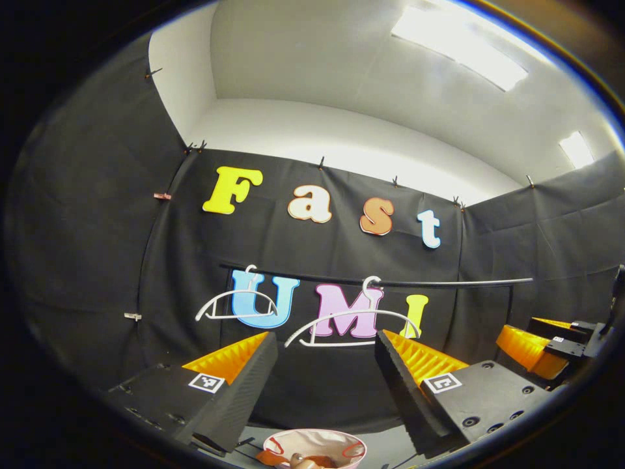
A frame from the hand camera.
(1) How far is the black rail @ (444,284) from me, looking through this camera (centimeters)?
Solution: About 38.0cm from the camera.
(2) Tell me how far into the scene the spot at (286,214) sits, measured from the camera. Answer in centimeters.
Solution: It's about 106.0cm away.
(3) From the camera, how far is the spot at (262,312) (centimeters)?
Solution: About 87.6cm from the camera.
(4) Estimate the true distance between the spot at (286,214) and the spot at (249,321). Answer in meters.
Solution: The distance is about 0.625m.
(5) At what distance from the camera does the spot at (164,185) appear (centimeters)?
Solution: The spot at (164,185) sits about 98.1cm away.
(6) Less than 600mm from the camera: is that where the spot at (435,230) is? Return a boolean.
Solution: false
